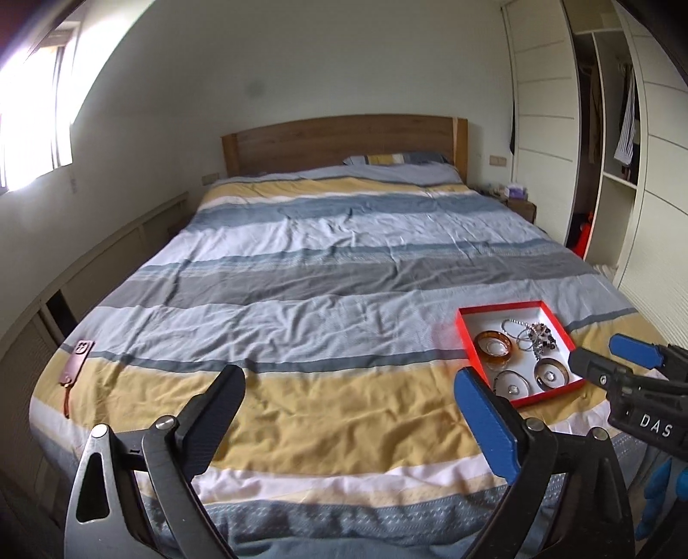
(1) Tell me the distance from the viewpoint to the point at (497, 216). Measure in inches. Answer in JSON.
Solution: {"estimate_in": 39.8}
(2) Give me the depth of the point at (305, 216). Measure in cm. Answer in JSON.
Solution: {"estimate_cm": 110.4}
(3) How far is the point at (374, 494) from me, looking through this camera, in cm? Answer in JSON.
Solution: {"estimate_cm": 21.9}
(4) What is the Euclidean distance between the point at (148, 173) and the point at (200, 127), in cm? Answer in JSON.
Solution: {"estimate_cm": 58.0}
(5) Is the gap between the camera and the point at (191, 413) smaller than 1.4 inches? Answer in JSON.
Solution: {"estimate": false}
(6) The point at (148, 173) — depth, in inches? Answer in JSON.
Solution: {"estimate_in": 52.4}
